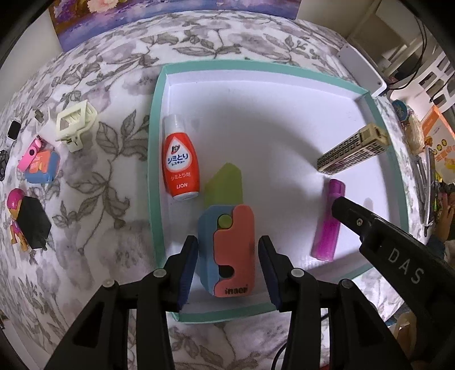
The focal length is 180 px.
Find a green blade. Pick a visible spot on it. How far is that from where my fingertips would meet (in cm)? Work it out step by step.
Where the fingertips would meet: pixel (226, 241), depth ~ 13.1 cm
Green blade: pixel (227, 187), depth ~ 13.1 cm
Ahead = object depth - fingertip depth = 13.1 - 13.1 = 0.0 cm
Right of the fingertips ~ 0.1 cm
Down from the fingertips ~ -4.1 cm
Total distance = sqrt(ahead**2 + right**2 + down**2) = sqrt(0.0**2 + 0.1**2 + (-4.1)**2) = 4.1 cm
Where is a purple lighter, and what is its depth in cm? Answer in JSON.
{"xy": [328, 225], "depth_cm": 14.3}
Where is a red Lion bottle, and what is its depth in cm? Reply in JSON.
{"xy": [180, 165], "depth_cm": 12.6}
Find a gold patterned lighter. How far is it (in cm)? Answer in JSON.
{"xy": [353, 154], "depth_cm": 10.9}
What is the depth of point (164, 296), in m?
0.066
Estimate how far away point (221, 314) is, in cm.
10.9
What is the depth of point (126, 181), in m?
0.141
